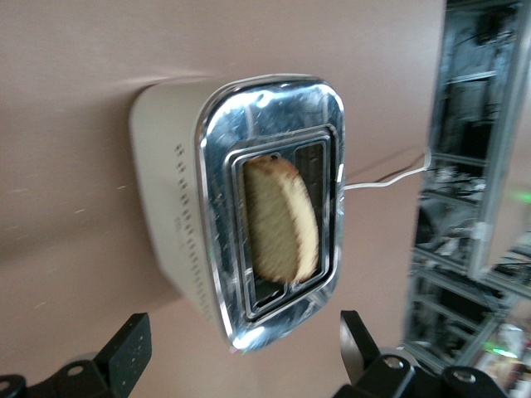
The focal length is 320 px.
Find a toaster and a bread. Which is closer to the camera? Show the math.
Toaster: pixel (178, 208), depth ≈ 27.3 cm
Bread: pixel (279, 220), depth ≈ 24.6 cm
Depths: 24.6 < 27.3
Closer to the camera: bread
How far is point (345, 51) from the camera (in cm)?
52.0
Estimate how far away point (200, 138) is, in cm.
21.5
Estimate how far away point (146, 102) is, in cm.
30.9
